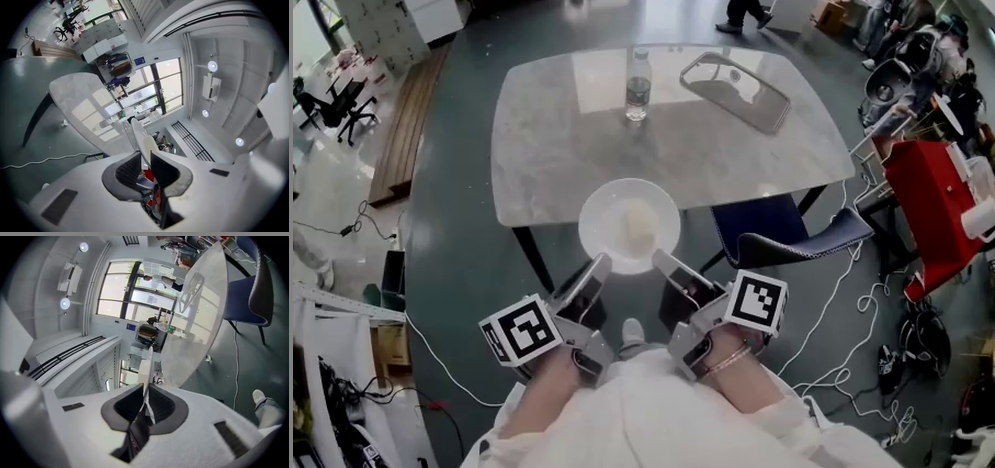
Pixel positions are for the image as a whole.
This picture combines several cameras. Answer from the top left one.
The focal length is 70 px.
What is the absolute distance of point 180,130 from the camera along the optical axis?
5.406m

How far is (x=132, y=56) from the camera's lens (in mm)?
2520

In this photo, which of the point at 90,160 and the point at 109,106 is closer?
the point at 109,106

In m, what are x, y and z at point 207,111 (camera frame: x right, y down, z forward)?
(4.342, -0.359, 3.830)

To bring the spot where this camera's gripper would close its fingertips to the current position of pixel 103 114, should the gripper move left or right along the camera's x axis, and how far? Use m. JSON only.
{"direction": "left", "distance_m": 0.333}

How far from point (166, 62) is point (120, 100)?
355.2cm

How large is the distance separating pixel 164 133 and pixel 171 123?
47.85 inches

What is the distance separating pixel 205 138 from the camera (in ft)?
13.435

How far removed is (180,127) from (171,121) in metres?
0.910

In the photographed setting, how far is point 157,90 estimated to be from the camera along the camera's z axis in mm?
4191

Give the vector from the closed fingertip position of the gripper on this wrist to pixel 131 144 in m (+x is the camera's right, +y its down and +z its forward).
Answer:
(-0.174, 0.262, 0.634)

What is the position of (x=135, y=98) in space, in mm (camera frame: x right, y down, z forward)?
(-647, -1107, 4147)

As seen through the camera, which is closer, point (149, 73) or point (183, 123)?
point (149, 73)

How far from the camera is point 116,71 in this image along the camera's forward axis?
2.373m

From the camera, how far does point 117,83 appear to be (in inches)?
109.61

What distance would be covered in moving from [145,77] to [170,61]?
1917 millimetres

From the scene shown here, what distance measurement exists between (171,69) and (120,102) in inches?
152.83

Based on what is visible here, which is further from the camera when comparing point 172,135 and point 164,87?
point 172,135

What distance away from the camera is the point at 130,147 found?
2.210 ft

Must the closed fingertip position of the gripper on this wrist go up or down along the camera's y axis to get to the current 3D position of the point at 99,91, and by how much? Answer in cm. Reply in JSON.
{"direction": "up", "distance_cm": 28.9}

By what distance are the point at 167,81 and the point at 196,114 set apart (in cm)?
443.1

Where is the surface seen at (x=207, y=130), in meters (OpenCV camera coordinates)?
(5.014, 1.136, 4.420)

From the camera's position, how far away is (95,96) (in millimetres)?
452

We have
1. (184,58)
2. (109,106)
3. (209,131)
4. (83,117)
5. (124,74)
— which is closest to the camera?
(83,117)

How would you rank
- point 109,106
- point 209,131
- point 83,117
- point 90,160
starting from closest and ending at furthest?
point 83,117
point 109,106
point 90,160
point 209,131

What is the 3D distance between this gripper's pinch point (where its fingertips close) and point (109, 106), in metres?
0.683

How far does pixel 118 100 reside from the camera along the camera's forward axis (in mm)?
3608
